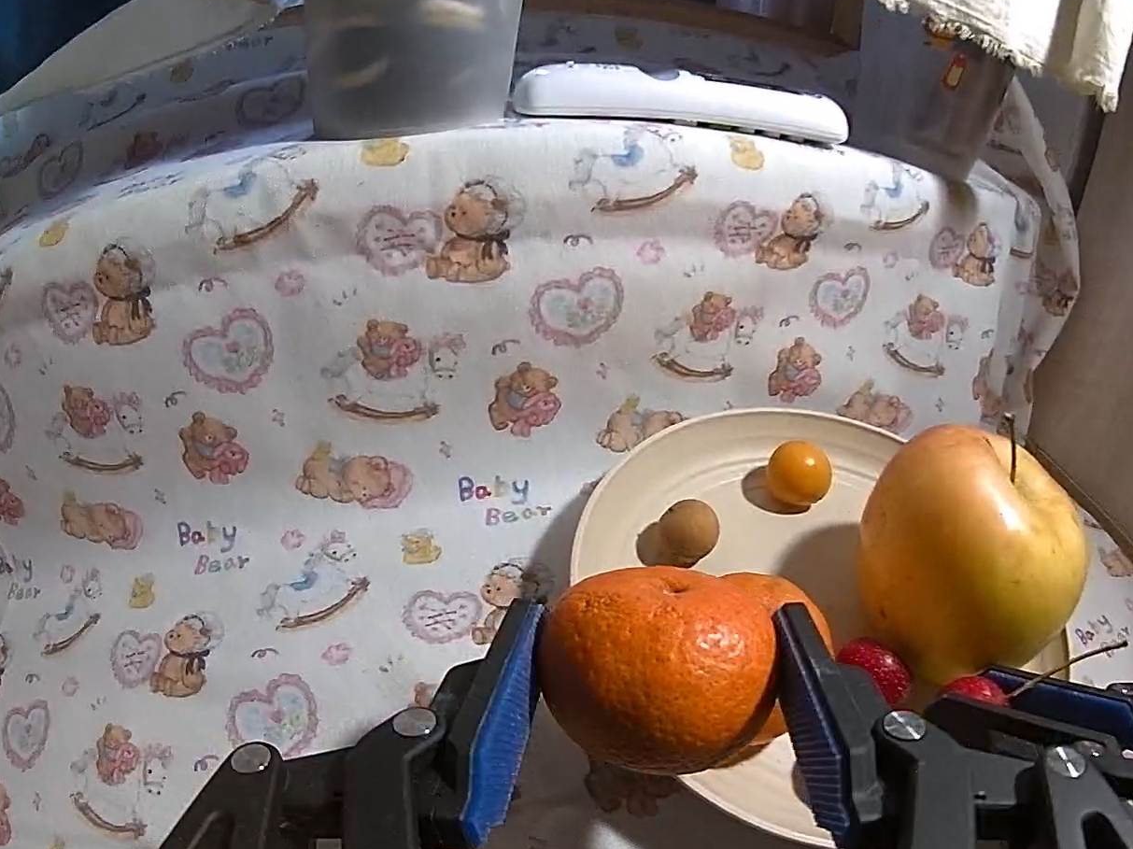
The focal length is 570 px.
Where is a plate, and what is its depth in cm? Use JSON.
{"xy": [729, 460], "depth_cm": 25.3}
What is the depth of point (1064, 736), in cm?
10.0
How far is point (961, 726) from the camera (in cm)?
11.9
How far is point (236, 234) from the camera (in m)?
0.138
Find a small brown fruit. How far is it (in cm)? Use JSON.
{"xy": [680, 530], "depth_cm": 20.7}
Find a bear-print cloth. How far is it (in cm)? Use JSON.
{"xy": [280, 366], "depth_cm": 17.3}
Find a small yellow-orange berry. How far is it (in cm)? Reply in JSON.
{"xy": [800, 473], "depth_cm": 23.6}
